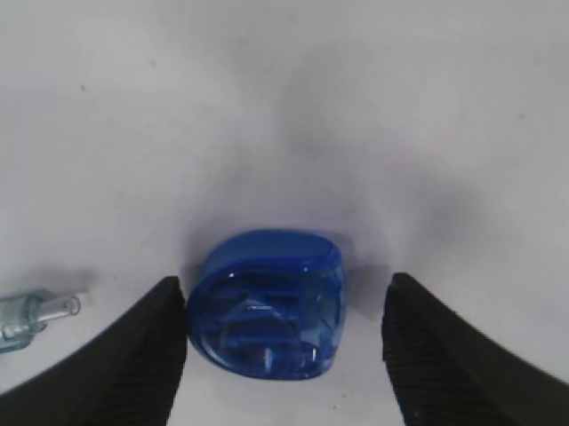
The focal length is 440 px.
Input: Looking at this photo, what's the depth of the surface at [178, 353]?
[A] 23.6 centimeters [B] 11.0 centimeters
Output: [B]
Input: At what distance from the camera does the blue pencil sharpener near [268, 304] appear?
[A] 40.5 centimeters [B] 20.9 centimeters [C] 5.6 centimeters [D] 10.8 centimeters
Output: [D]
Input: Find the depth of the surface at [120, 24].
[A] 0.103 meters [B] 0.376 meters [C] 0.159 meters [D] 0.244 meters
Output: [A]
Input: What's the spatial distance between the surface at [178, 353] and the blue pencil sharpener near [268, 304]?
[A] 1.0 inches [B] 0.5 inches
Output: [A]
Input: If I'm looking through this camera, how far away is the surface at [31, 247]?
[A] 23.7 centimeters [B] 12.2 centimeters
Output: [B]
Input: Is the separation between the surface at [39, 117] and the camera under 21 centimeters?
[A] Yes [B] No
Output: [A]
